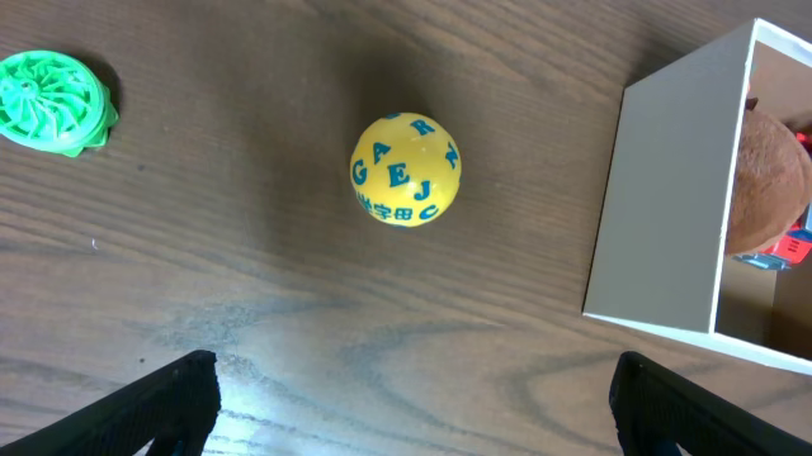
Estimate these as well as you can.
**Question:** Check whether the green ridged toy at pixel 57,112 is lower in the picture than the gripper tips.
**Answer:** No.

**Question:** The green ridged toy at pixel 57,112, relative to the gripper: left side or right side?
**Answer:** Looks like left.

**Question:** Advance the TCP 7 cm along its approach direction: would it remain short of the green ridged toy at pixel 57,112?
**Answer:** yes

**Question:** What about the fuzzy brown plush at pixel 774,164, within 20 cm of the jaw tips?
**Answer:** no

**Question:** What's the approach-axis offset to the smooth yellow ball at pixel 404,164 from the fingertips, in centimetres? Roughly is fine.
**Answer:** 14 cm or so.

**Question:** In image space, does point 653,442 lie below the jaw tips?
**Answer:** Yes.

